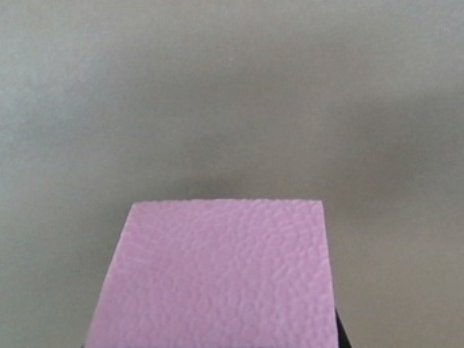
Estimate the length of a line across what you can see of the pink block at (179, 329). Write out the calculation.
Physical span ~ 5.8 cm
Endpoints: (89, 329), (336, 329)
Span in the image = 336 - 89 = 247 px
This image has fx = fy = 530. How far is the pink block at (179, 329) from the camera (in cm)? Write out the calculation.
Depth = focal length * physical span / span in the image = 530 * 5.8 / 247 = 12.4 cm
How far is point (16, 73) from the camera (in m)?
0.28
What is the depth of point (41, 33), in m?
0.27
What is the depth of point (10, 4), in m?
0.27
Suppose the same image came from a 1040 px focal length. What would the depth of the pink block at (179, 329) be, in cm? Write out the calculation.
Depth = focal length * physical span / span in the image = 1040 * 5.8 / 247 = 24.4 cm
